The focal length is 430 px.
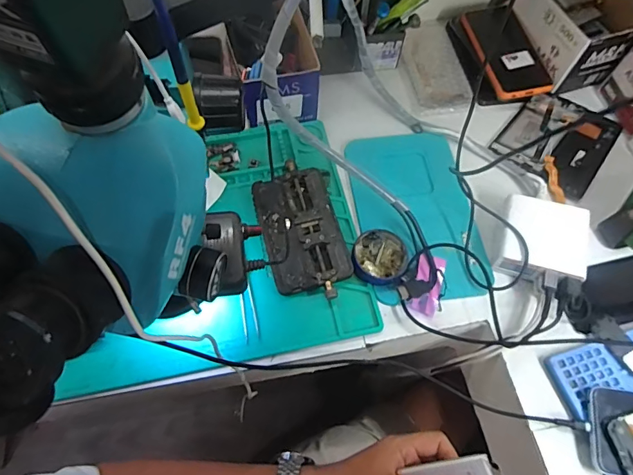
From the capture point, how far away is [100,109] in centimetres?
19.3

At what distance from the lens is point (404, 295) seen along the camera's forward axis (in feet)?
1.46

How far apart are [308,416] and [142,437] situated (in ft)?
1.41

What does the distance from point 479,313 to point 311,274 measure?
193 mm

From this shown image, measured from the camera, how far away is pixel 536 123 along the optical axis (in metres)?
0.59

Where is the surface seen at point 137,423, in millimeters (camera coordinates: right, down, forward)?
(-459, 475, 1073)

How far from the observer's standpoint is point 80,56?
0.545ft

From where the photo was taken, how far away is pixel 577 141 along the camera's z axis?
585 millimetres

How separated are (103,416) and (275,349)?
0.85 metres

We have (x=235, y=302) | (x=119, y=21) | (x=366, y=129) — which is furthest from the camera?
(x=366, y=129)

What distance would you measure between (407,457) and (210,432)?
0.85m

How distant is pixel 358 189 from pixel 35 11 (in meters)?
0.43

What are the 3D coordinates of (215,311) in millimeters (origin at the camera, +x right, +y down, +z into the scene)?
(-111, 81, 463)

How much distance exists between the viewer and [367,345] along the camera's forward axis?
45.9 centimetres

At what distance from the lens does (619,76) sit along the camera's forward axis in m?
0.59

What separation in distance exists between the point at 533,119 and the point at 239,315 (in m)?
0.47

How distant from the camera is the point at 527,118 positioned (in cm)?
59.6

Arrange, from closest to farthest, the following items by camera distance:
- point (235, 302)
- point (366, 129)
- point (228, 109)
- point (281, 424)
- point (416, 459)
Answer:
point (228, 109) → point (416, 459) → point (235, 302) → point (366, 129) → point (281, 424)

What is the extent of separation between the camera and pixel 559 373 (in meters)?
0.44

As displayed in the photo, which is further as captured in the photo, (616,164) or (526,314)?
(616,164)

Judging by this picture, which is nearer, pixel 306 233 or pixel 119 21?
pixel 119 21

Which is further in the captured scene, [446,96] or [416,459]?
[446,96]

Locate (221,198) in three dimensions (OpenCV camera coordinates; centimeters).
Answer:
(-11.7, -4.8, 52.2)
